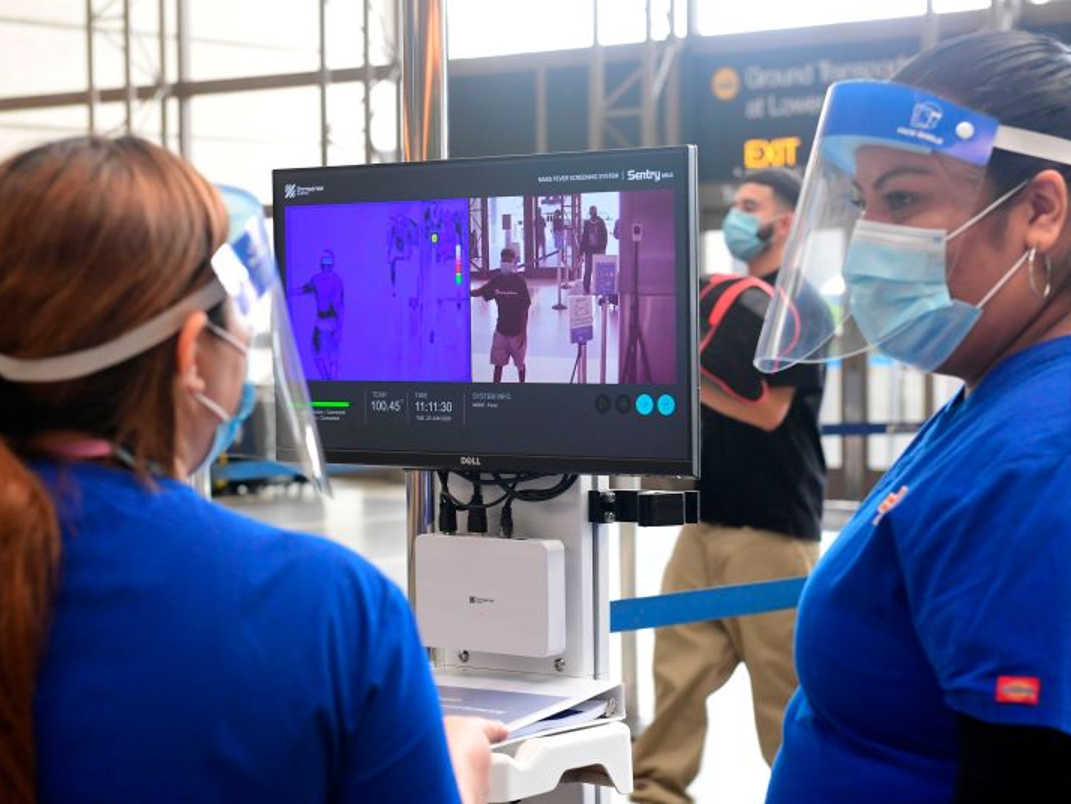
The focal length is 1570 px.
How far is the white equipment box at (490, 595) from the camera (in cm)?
226.2
